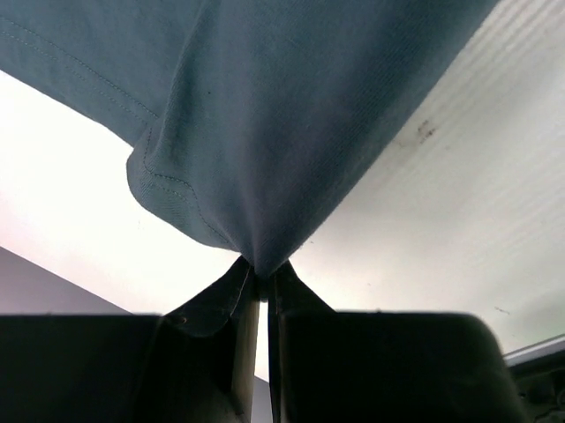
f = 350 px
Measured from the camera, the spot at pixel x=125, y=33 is 0.131 meters away.
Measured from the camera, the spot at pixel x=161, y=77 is 0.136 meters away.
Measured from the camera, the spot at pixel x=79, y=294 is 0.345 meters away.
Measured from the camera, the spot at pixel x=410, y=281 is 0.186 meters away.
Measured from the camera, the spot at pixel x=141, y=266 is 0.258 meters away.
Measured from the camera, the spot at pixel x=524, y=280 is 0.164 meters away.
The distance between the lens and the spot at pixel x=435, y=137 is 0.131 meters.
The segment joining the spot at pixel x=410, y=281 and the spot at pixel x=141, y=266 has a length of 0.189 meters.
